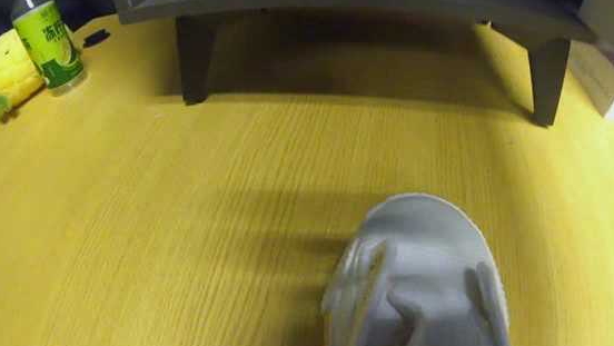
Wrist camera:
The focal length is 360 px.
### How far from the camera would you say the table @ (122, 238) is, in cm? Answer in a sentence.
The table @ (122, 238) has a depth from the camera of 23.5 centimetres.

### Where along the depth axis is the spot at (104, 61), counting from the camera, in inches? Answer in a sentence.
Looking through the camera, the spot at (104, 61) is about 17.1 inches away.

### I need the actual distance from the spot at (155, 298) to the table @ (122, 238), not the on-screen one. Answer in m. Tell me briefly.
Straight-line distance, the spot at (155, 298) to the table @ (122, 238): 0.060 metres.

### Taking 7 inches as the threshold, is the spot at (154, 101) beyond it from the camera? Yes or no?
Yes.

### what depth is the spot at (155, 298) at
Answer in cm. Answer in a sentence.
Measured from the camera, the spot at (155, 298) is 20.3 centimetres away.

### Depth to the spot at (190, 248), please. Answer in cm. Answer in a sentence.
The estimated depth of the spot at (190, 248) from the camera is 22.5 centimetres.

